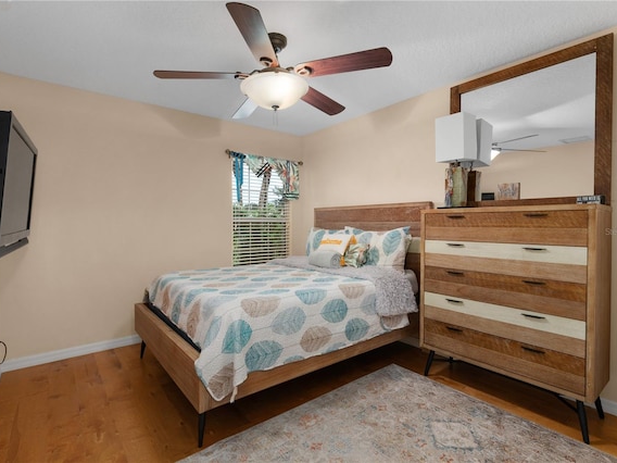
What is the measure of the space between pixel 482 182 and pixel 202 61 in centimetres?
243

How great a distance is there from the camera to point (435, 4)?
6.19ft

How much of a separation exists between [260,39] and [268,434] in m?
2.16

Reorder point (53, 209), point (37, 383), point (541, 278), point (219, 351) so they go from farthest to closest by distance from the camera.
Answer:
1. point (53, 209)
2. point (37, 383)
3. point (541, 278)
4. point (219, 351)

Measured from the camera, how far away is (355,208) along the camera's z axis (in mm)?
3738

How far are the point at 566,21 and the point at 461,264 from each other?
1.66m

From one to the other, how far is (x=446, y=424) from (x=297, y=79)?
222 centimetres

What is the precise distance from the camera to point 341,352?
2.27 meters

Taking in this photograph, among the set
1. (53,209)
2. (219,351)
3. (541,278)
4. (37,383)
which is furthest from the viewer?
(53,209)

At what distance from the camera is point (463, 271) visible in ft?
7.69

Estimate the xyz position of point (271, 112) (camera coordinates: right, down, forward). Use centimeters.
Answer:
(-43, -136, 365)

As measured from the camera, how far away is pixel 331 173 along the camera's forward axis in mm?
4182

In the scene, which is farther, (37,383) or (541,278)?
(37,383)

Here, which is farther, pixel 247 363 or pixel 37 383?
pixel 37 383

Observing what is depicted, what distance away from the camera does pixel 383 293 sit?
249cm

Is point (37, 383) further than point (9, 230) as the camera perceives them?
Yes

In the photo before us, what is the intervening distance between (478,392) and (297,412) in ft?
4.28

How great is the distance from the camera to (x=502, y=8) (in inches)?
76.1

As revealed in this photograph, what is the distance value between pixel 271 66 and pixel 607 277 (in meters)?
2.45

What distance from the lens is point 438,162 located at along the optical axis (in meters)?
2.85

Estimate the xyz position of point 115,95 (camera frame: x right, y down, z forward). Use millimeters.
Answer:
(-1881, -1328, 3057)

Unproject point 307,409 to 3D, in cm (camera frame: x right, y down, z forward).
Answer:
(-1, 114, 206)

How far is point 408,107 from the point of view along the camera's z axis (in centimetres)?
328
